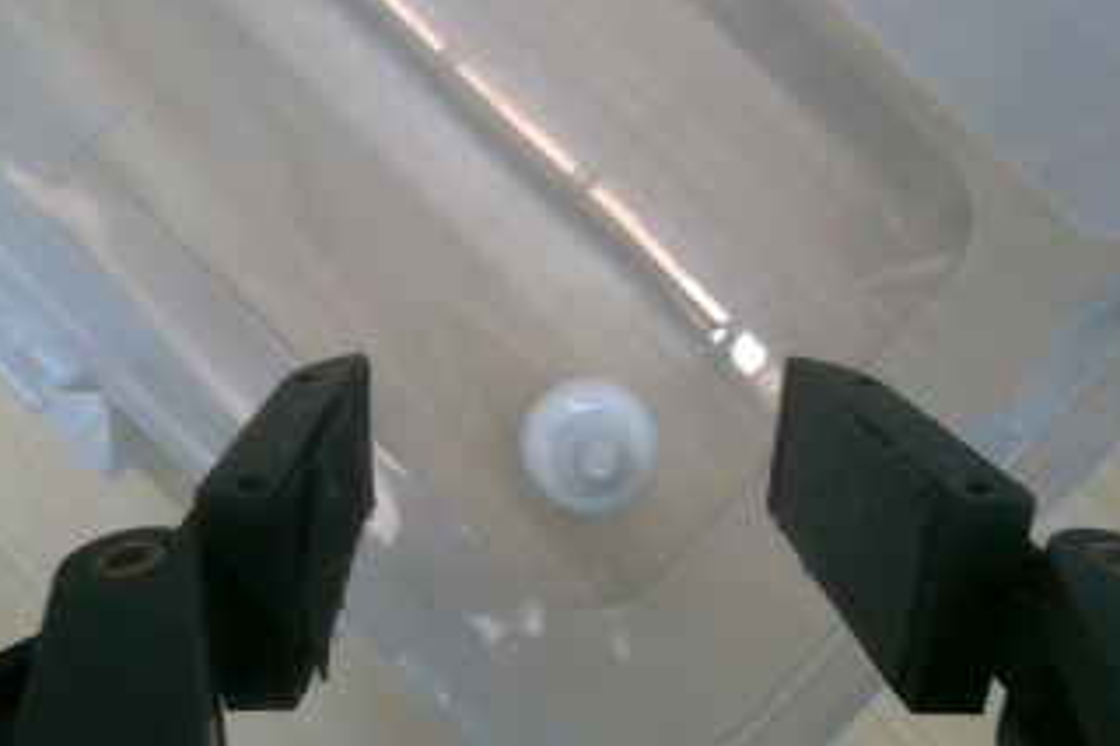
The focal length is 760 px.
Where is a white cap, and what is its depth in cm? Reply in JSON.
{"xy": [589, 439], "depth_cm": 22.3}
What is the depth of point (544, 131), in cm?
22.5
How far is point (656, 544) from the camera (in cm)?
22.2
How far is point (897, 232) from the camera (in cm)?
22.1
